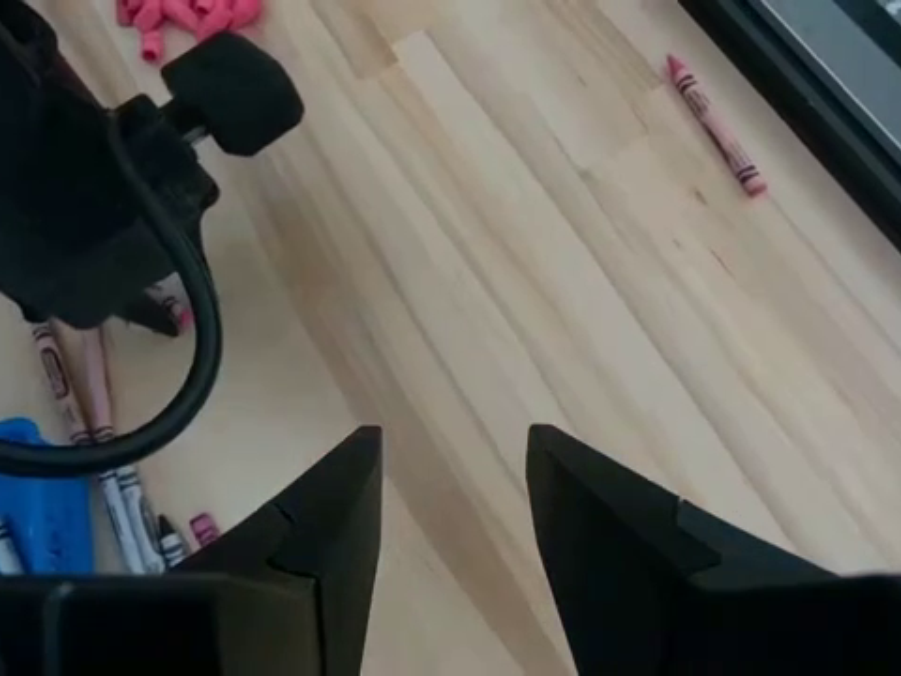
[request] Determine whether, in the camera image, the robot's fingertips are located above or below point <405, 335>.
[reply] below
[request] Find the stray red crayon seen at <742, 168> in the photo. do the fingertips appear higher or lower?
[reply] lower
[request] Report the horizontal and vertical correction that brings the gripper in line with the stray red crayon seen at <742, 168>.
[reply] 166 millimeters right, then 30 millimeters up
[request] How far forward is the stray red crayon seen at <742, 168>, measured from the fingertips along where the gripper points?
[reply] 230 millimeters
